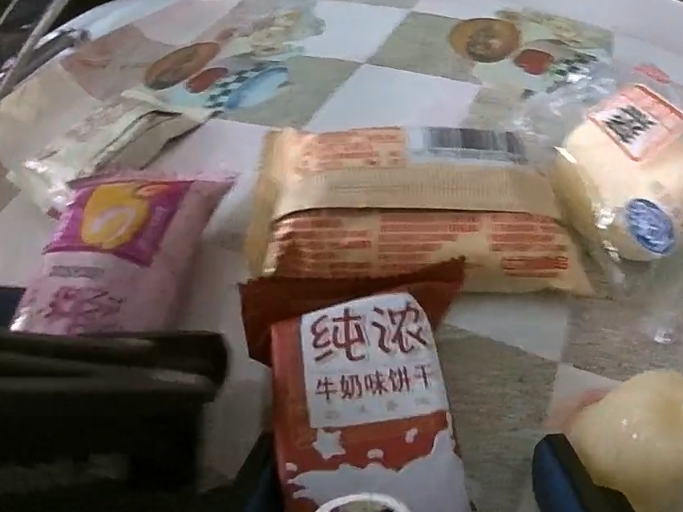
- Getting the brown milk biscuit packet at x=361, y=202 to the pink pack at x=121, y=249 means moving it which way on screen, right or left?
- left
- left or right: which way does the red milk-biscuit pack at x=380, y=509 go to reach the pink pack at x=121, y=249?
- left
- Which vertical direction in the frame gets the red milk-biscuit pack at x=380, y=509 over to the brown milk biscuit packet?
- up
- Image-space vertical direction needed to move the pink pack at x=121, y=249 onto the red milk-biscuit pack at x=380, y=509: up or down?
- down
